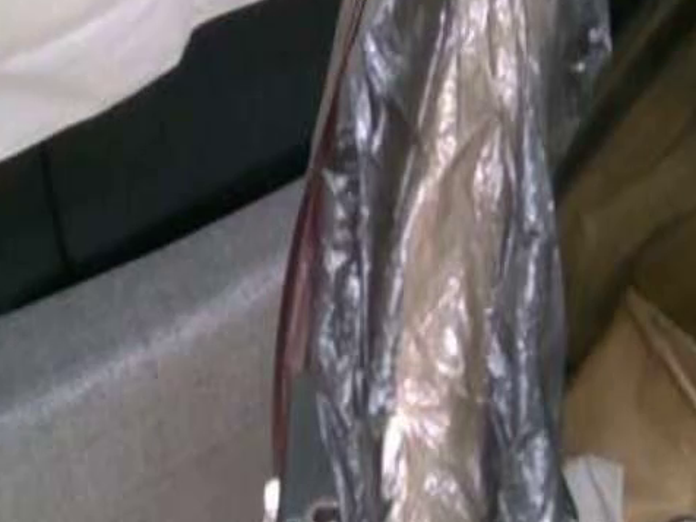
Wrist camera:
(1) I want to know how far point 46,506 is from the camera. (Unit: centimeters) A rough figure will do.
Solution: Roughly 36 centimeters.
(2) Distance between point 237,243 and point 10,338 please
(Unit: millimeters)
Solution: Roughly 119 millimeters.
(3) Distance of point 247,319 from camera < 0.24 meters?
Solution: No.
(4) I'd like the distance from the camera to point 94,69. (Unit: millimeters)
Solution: Roughly 266 millimeters.
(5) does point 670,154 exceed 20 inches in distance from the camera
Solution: No.
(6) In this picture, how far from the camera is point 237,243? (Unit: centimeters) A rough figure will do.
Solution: Roughly 38 centimeters.
